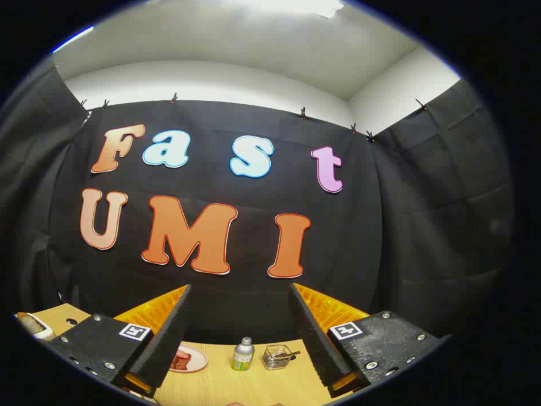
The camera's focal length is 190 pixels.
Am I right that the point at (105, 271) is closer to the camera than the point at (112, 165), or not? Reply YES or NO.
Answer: YES
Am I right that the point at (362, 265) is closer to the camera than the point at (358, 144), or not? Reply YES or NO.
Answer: YES
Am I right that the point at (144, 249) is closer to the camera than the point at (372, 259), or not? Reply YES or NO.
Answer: YES
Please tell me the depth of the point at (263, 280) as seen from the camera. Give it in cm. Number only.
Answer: 67.7
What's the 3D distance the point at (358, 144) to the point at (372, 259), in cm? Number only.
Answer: 83.4
